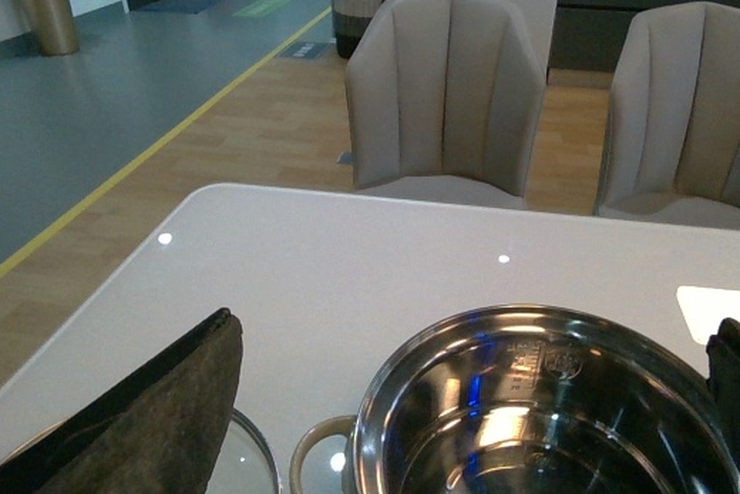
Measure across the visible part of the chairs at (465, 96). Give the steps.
Real span ≈ 46.5 cm
Edge pixels: (345, 86), (541, 103)
Span in the image = √((541 − 345)² + (103 − 86)²) = 197 px
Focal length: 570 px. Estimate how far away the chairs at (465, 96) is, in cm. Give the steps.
Distance from the camera = focal length × real span ÷ span in the image = 570 × 46.5 ÷ 197 = 134.5 cm
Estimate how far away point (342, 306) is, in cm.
64.4
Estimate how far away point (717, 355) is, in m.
0.097
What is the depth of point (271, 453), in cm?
46.2
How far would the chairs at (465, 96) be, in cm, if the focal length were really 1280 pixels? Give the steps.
Distance from the camera = focal length × real span ÷ span in the image = 1280 × 46.5 ÷ 197 = 302.1 cm
